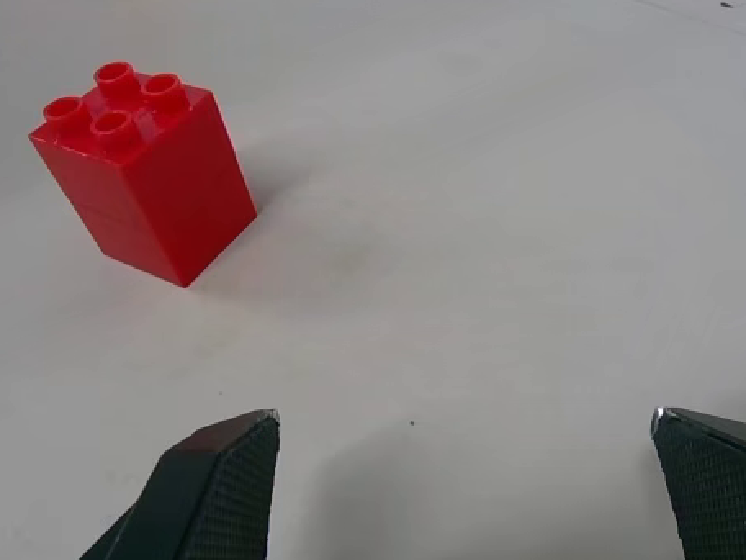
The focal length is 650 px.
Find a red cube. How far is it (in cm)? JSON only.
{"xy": [139, 151], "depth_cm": 13.4}
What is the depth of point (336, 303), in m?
0.150
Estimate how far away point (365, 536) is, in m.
0.113
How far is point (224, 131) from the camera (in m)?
0.150
